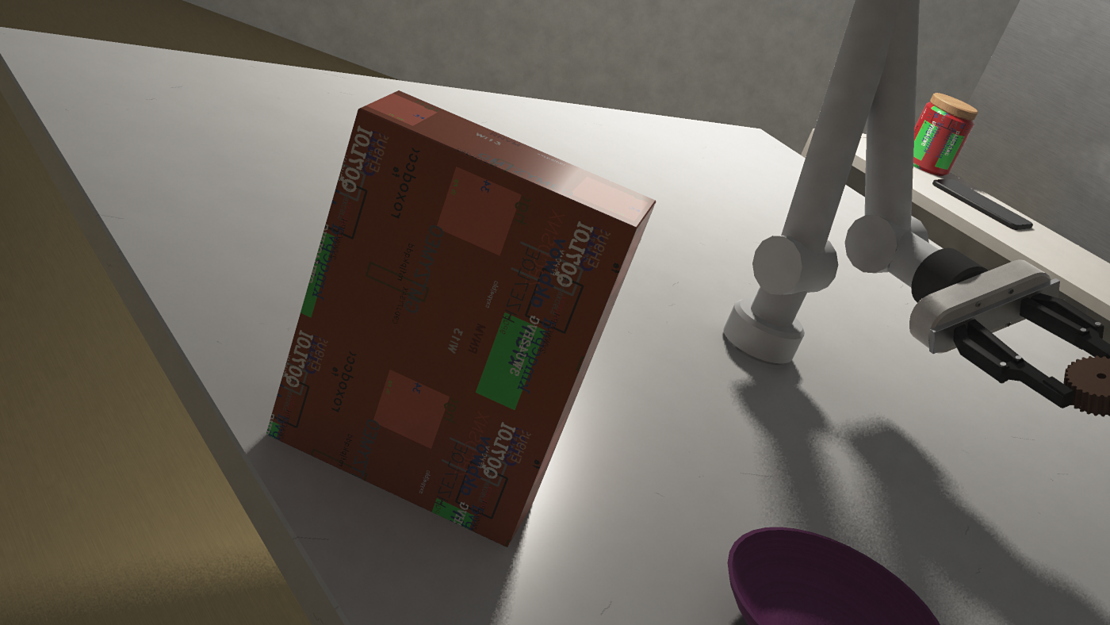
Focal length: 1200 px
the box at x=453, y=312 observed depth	70 cm
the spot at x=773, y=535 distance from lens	80 cm
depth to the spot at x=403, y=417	73 cm
